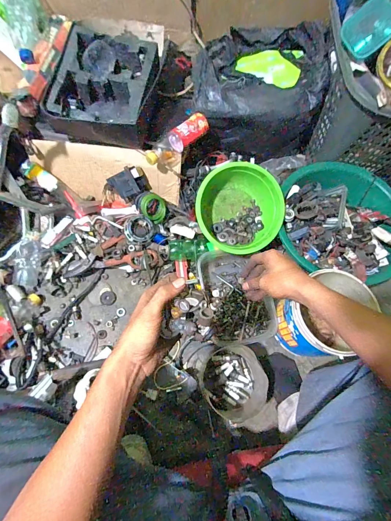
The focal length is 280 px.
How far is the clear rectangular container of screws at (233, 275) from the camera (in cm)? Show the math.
Edge pixels: (220, 250), (245, 344)
Physical size ~ 25.5 cm
Apparent size = sqrt((245 - 220)**2 + (344 - 250)**2) = 97 px
Depth = focal length * physical size / apparent size = 280 * 25.5 / 97 = 73.6 cm
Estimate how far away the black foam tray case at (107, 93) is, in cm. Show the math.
Edge pixels: (125, 34), (94, 143)
Physical size ~ 28.8 cm
Apparent size = sqrt((125 - 94)**2 + (143 - 34)**2) = 113 px
Depth = focal length * physical size / apparent size = 280 * 28.8 / 113 = 71.4 cm
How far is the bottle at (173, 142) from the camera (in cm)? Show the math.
Edge pixels: (148, 163), (206, 117)
Physical size ~ 19.0 cm
Apparent size = sqrt((206 - 148)**2 + (163 - 117)**2) = 74 px
Depth = focal length * physical size / apparent size = 280 * 19.0 / 74 = 71.9 cm
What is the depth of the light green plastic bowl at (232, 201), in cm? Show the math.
Edge pixels: (240, 161), (240, 255)
Physical size ~ 25.0 cm
Apparent size = 255 - 161 = 94 px
Depth = focal length * physical size / apparent size = 280 * 25.0 / 94 = 74.5 cm
